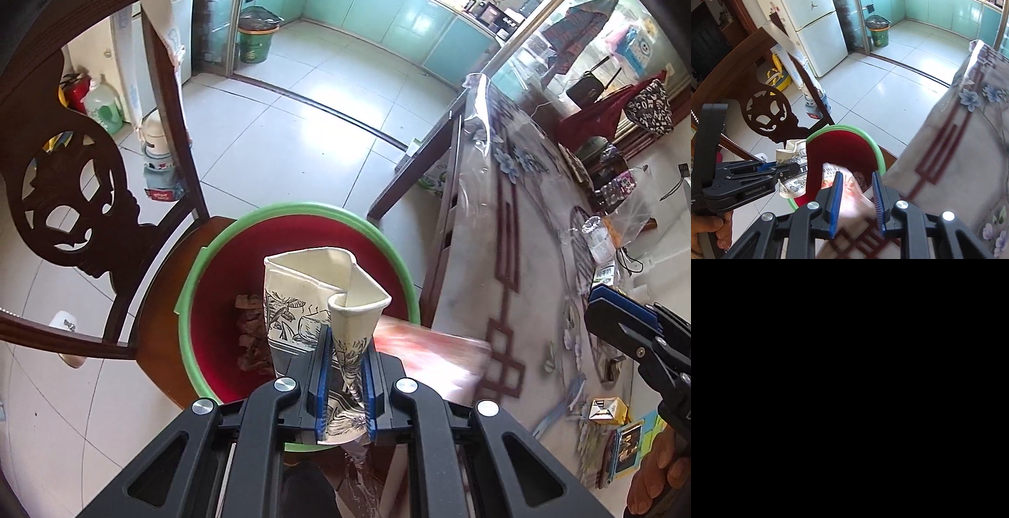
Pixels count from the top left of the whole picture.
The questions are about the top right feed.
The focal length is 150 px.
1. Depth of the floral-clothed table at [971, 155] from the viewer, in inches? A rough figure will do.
8 in
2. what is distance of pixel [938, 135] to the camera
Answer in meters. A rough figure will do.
0.24 m
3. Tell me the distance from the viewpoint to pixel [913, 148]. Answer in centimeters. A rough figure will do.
25 cm
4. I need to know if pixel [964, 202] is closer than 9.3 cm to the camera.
No
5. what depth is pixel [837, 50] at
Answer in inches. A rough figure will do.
62 in
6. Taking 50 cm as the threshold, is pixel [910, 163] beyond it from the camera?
No
